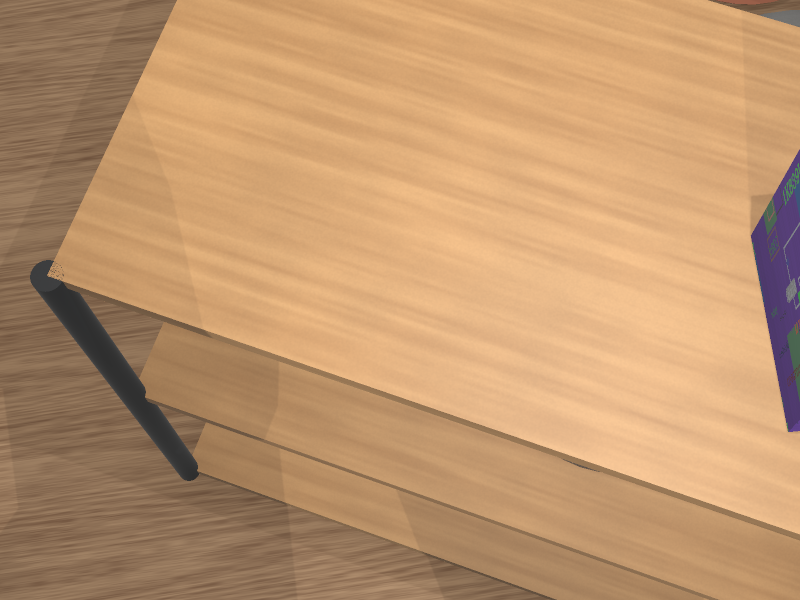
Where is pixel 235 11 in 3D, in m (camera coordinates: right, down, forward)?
(-0.055, -0.097, 0.475)

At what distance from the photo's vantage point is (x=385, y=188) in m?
0.452

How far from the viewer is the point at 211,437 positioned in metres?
0.704

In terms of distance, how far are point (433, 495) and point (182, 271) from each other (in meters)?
0.163

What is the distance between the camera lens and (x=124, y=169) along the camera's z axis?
456mm

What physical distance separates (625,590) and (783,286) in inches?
11.78

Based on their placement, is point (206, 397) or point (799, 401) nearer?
point (799, 401)

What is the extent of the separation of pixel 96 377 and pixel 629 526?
30.4 cm

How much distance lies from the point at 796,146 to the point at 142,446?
0.384m

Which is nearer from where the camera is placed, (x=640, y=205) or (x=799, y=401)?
(x=799, y=401)

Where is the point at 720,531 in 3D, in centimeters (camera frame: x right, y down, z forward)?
(12.5, 9.0, 54.8)

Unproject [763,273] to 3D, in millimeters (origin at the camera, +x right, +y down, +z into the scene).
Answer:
(111, -8, 432)

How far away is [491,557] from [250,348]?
0.282 metres

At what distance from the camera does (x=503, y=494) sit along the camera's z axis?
554mm

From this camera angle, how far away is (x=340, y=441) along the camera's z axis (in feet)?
1.847

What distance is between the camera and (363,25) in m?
0.472

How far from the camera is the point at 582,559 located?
680mm

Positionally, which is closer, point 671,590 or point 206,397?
point 206,397

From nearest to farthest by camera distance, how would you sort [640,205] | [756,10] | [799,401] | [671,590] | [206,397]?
[799,401] → [640,205] → [206,397] → [671,590] → [756,10]

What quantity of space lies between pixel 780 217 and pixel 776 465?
0.242 feet

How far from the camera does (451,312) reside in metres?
0.437

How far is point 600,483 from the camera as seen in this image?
55.5cm

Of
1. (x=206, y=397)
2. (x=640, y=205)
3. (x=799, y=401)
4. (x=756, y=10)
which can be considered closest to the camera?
(x=799, y=401)
